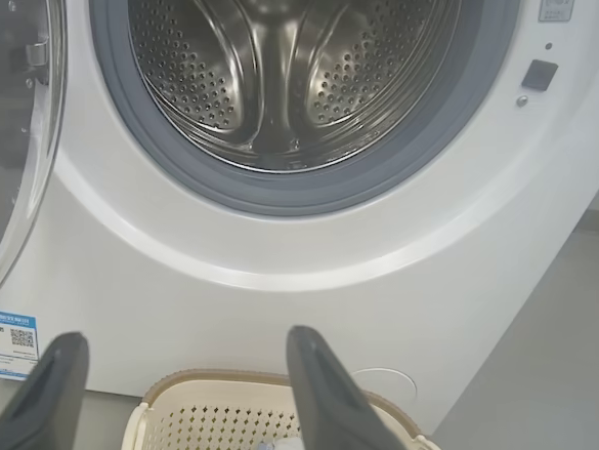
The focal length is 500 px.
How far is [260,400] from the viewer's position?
0.519 metres

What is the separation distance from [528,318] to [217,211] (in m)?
0.721

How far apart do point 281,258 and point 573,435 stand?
530 millimetres

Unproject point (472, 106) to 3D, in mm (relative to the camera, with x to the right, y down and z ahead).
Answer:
(138, -96, 450)

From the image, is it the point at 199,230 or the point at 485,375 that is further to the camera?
the point at 485,375

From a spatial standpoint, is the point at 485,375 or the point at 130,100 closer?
the point at 130,100

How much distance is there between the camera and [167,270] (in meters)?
0.477

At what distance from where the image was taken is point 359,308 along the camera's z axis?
528 mm

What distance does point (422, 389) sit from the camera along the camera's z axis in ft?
1.975

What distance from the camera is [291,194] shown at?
1.547ft

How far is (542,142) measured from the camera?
466 mm

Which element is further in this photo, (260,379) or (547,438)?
(547,438)

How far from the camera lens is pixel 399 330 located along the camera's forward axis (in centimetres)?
55.1

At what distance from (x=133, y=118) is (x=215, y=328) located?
0.768 ft

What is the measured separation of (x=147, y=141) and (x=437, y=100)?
0.246m

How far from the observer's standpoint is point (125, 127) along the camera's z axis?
0.418 meters

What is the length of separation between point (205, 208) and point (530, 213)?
289 millimetres

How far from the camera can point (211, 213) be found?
472 mm

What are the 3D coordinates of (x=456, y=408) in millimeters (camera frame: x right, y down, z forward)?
(213, 255, 735)

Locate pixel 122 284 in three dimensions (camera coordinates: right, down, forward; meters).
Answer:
(-0.175, 0.059, 0.479)

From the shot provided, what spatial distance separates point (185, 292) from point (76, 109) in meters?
0.204
